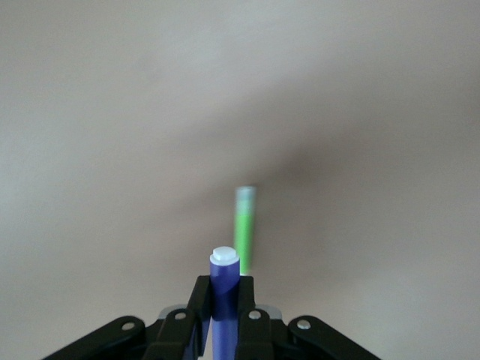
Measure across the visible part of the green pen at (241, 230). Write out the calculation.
Actual size: about 2.5 cm
Opposite edges: (234, 230), (252, 230)
Size in pixels = 252 - 234 = 18 px
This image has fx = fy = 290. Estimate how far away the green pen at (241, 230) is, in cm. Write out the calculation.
Distance = focal length * actual size / size in pixels = 290 * 2.5 / 18 = 40.3 cm
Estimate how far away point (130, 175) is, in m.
0.375
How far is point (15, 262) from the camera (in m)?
0.438
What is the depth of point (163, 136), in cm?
35.3
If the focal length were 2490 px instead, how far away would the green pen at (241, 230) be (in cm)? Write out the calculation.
Distance = focal length * actual size / size in pixels = 2490 * 2.5 / 18 = 345.8 cm
